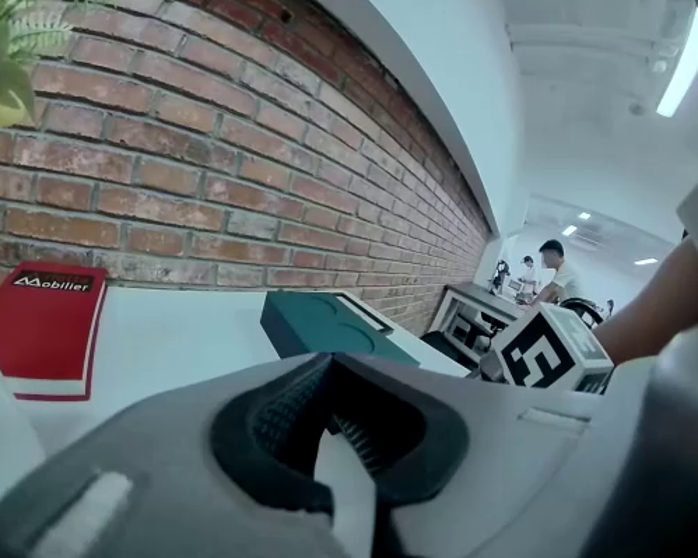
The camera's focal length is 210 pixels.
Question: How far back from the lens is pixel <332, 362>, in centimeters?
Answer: The depth is 10.5 cm.

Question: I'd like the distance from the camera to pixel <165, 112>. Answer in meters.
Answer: Approximately 0.205 m.

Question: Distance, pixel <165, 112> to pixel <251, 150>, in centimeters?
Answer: That's roughly 17.3 cm.

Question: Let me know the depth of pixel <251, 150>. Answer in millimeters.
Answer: Around 340 mm.

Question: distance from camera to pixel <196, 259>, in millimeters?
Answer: It's about 359 mm away.

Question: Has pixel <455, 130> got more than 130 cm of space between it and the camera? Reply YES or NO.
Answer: NO.

